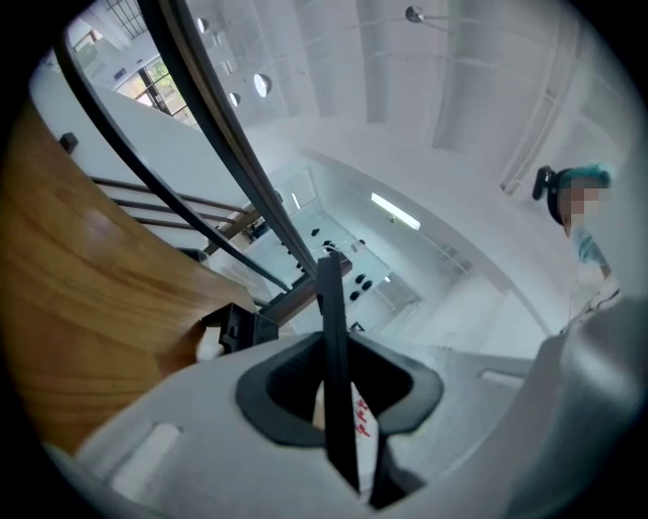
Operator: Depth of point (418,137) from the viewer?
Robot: 2.01 m.
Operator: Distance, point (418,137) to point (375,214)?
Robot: 2.11 m.
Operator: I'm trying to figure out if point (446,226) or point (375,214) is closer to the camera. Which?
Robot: Point (446,226).
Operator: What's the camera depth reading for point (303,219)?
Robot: 4.07 m.
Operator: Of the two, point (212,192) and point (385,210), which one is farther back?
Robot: Point (385,210).
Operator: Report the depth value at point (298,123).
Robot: 3.25 m.
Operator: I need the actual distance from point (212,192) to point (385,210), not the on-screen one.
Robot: 3.46 m.
